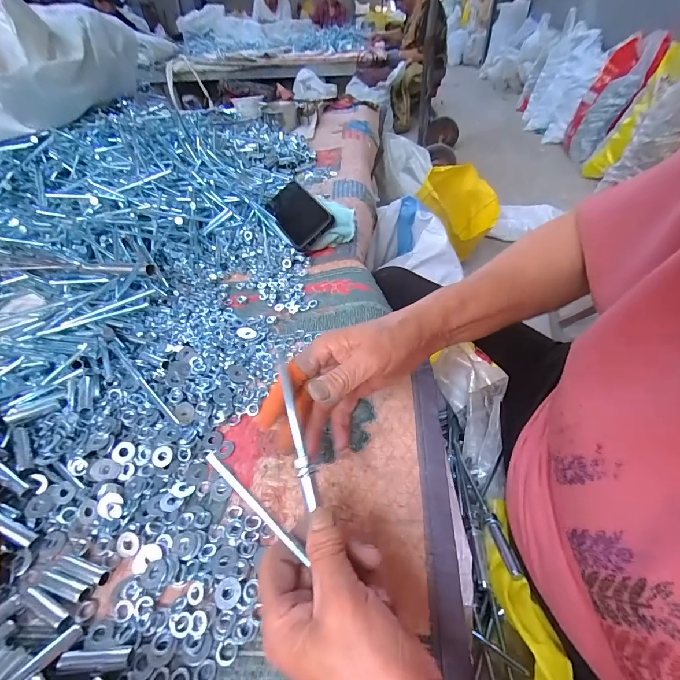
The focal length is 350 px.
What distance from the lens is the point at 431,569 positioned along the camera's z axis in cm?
27.4

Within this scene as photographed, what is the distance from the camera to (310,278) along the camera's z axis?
51.1 cm

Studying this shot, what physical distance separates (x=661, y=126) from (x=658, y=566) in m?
1.95

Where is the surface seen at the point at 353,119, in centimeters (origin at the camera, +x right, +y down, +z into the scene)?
(4.2, -68.5, 109.8)

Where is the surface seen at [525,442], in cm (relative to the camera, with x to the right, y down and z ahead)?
(17.7, 9.8, 33.8)

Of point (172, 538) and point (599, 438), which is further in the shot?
point (172, 538)

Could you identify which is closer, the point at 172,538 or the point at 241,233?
the point at 172,538

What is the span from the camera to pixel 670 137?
4.608ft

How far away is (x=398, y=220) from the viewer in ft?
3.01

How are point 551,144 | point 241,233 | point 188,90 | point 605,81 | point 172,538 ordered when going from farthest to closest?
point 551,144
point 188,90
point 605,81
point 241,233
point 172,538

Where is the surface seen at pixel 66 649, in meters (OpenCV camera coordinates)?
(-0.176, 0.198, 0.227)

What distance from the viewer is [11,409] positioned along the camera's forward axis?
33.0 cm

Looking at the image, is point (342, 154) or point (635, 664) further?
point (342, 154)

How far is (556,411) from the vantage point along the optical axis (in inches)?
10.61

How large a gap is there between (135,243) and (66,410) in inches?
11.79

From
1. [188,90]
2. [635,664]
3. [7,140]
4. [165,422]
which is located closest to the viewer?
[635,664]

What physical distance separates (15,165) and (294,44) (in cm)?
213.3

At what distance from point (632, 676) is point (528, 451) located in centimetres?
15.8

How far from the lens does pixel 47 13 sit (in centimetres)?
65.6

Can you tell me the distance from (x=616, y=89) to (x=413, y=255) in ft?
6.18

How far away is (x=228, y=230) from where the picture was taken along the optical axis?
568 millimetres

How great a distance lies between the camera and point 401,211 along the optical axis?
90.1cm

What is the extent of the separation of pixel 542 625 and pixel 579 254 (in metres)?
0.31
